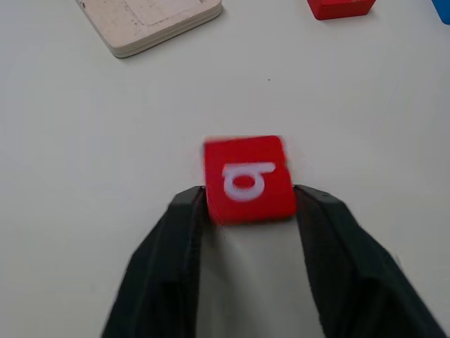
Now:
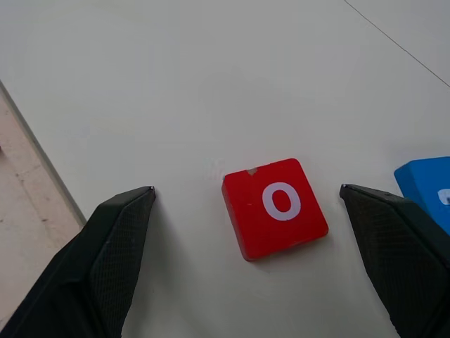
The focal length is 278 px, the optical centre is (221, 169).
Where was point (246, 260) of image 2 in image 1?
[315, 22]
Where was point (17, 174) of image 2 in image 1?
out of view
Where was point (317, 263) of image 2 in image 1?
[363, 32]
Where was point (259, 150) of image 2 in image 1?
out of view
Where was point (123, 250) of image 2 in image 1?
on the gripper
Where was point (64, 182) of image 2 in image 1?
out of view
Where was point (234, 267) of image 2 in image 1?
[306, 28]
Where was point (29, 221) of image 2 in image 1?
out of view
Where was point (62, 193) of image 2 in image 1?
out of view
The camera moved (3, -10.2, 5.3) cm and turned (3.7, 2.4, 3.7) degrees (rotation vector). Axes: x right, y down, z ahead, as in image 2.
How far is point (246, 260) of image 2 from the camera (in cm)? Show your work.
In image 1: (315, 22)
Lens distortion: small
With the camera's turn undone = (315, 22) rotated by (-3.7, -2.4, -3.7) degrees = (291, 41)
Parallax in y = 41 − 260 = -219 px
Pixels from centre = 41 − 169 = -128 px
Depth = (focal length × move down − pixels from centre × move ahead) / parallax = (278 × (-10.2) − (-128) × 5.3) / (-219) = (-2835.6 − (-678.4)) / (-219) = -2157.2 / (-219) = 9.9 cm
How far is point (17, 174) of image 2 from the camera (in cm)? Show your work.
In image 1: out of view, so can't triangulate
Depth ≈ 10.0 cm
